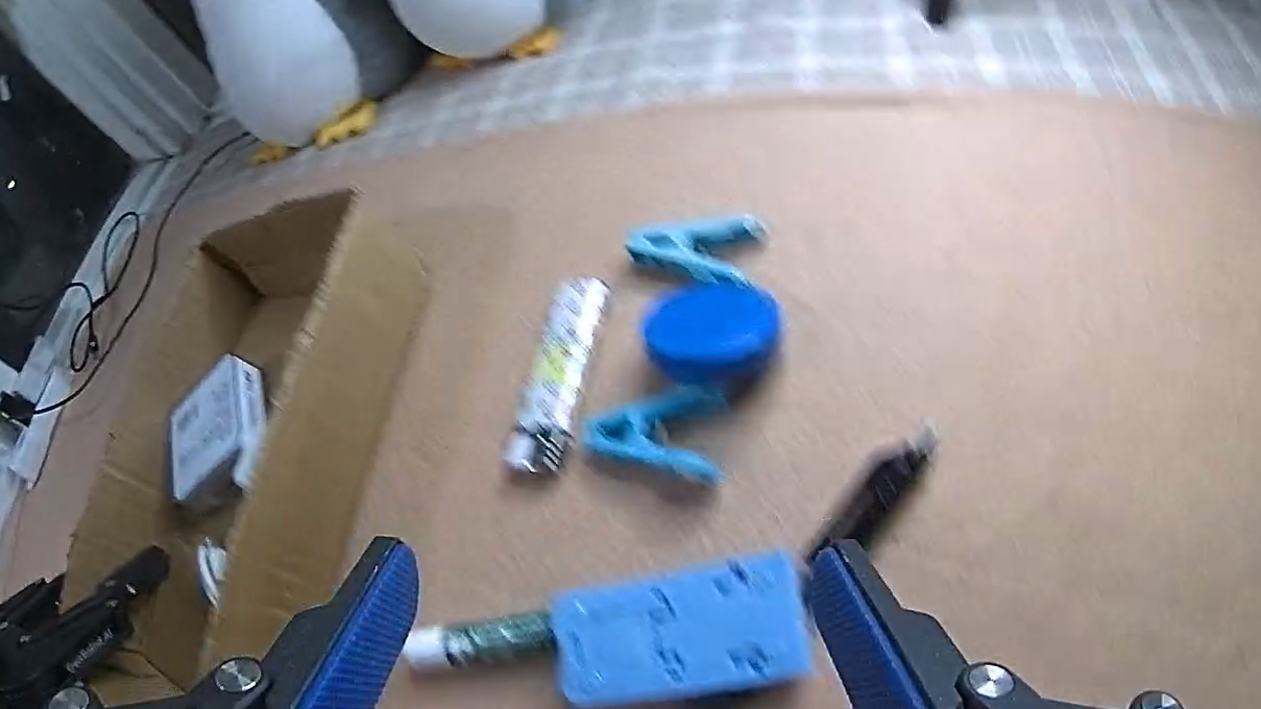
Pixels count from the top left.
Could you estimate how far the black pen is from the camera?
Answer: ~7.3 inches
How about the round blue disc, does it exceed 0.9 inches across?
Answer: yes
need distance the blue phone stand located at (682, 642) to the round blue disc located at (713, 333)
Answer: ~4.0 inches
Which is farther from the spot the photo was taken from, the patterned white tube located at (560, 371) or the green-labelled tube located at (486, 642)?
Answer: the patterned white tube
